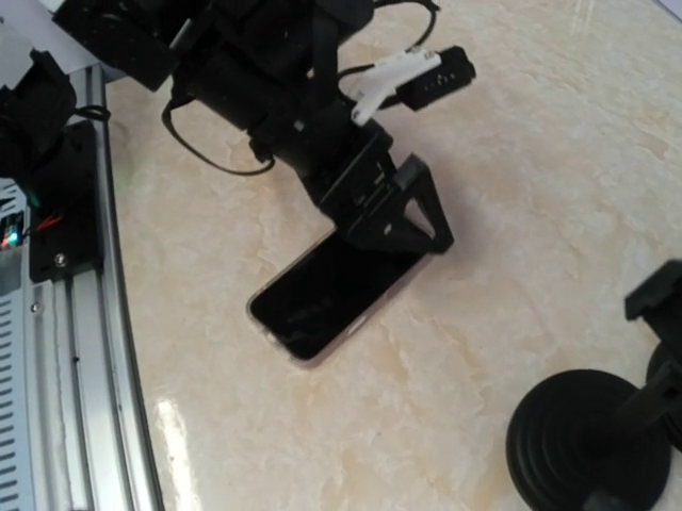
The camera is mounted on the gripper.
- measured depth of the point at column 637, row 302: 162 mm
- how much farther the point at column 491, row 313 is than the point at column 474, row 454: 56 mm
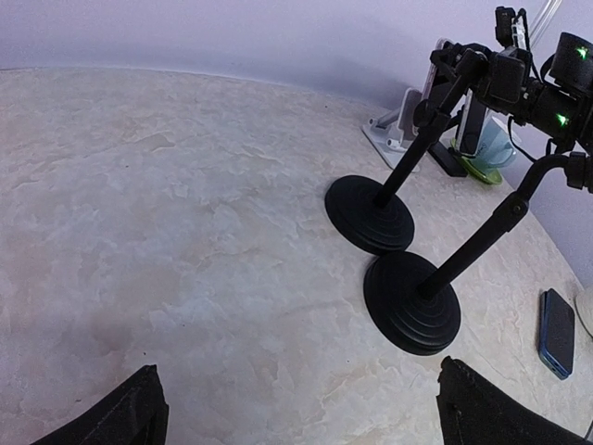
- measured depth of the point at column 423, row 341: 260 mm
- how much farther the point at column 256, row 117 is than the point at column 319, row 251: 125 mm
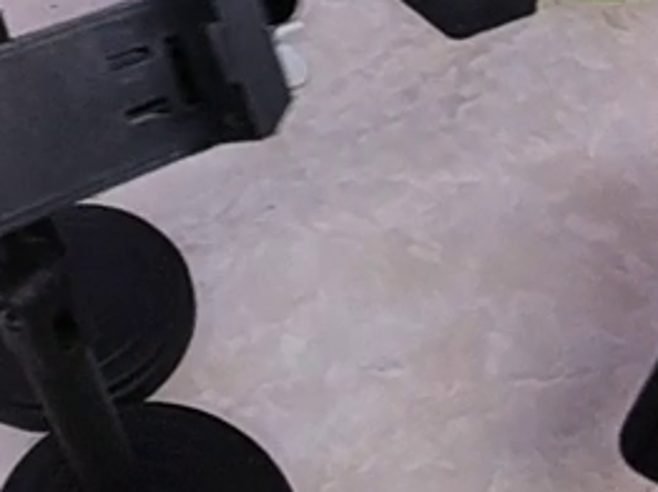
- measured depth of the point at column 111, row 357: 334 mm
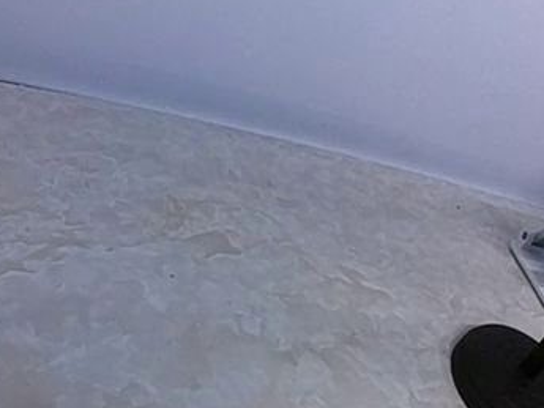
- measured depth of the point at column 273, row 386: 320 mm
